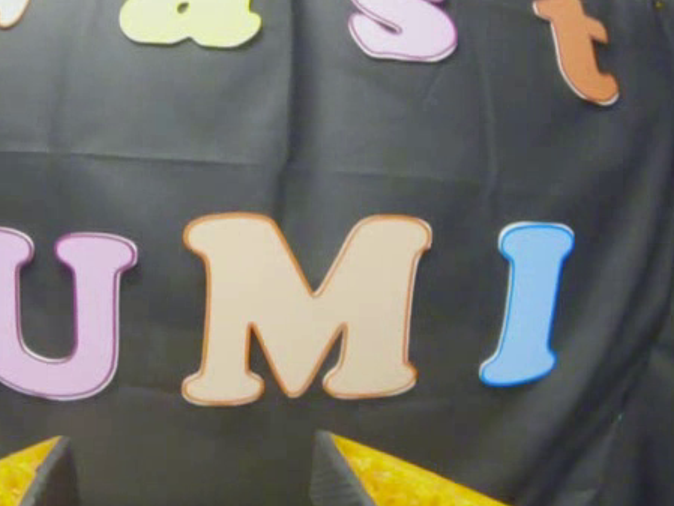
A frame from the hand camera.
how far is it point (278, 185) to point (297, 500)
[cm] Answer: roughly 56.0 cm
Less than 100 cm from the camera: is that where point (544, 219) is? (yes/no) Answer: yes
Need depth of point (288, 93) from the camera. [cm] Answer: roughly 66.8 cm
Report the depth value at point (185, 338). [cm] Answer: roughly 65.1 cm
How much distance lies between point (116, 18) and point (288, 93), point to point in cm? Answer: roughly 29.9 cm
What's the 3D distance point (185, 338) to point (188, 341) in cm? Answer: roughly 0.7 cm
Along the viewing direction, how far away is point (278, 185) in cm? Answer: roughly 66.9 cm
